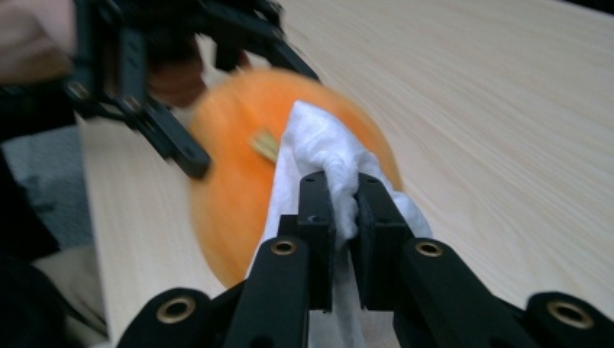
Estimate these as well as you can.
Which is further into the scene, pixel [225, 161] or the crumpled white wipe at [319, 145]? I'd go with pixel [225, 161].
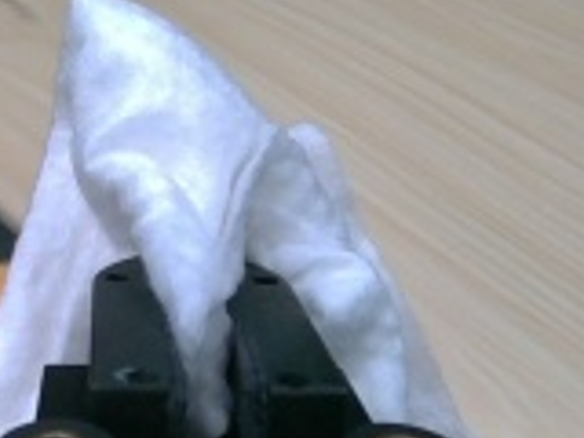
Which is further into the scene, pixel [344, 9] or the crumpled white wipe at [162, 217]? I'd go with pixel [344, 9].
